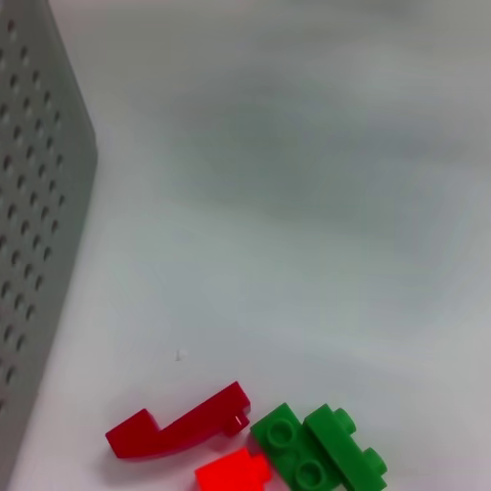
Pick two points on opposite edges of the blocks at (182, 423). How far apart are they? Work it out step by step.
True size ≈ 4.8 cm
Edge pixels: (110, 446), (249, 404)
Size in the image = sqrt((249 - 110)^2 + (446 - 404)^2) = 145 px
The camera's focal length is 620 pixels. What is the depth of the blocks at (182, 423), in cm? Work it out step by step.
Depth = focal length * true size / size in the image = 620 * 4.8 / 145 = 20.5 cm
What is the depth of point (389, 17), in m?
0.29
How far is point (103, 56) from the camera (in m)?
0.29
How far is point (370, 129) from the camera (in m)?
0.27
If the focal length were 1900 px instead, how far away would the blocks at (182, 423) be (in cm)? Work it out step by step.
Depth = focal length * true size / size in the image = 1900 * 4.8 / 145 = 62.9 cm
